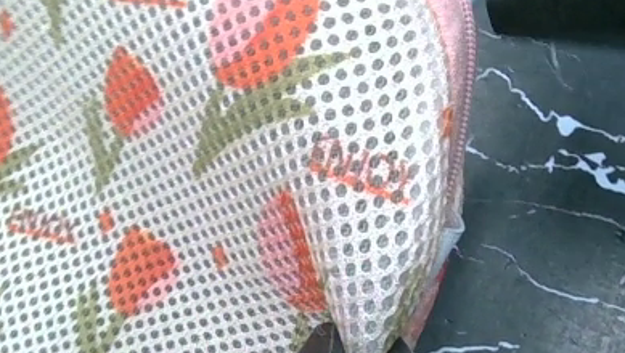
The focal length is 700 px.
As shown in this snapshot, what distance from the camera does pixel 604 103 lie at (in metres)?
0.240

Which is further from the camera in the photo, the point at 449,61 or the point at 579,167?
the point at 579,167

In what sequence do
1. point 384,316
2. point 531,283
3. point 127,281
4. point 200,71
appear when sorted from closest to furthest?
point 384,316, point 200,71, point 127,281, point 531,283

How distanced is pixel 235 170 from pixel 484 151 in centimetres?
12.2

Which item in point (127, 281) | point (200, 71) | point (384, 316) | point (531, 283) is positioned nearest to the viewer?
point (384, 316)

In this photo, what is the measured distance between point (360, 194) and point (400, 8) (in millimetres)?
34

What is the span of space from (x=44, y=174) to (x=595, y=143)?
176 millimetres

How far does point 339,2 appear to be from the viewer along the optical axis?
5.18 inches

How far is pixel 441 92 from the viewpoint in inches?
4.79

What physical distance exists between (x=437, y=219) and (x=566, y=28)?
0.140ft

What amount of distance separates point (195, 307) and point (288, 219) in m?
0.040

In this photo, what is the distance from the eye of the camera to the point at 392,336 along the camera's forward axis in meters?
0.122

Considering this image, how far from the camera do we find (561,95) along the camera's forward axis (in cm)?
24.3

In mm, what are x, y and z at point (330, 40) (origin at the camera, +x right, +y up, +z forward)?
(4, 24, 131)

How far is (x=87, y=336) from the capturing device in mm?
174

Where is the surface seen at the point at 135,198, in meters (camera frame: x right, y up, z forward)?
(-0.042, -0.006, 0.173)

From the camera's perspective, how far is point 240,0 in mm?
143

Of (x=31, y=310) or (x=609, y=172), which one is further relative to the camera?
(x=609, y=172)

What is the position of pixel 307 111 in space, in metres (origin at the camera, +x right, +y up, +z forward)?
(-0.001, 0.012, 0.131)

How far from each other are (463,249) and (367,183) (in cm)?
12.6

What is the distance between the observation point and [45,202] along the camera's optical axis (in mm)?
184

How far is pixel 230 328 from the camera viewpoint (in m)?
0.161

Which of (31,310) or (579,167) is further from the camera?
(579,167)
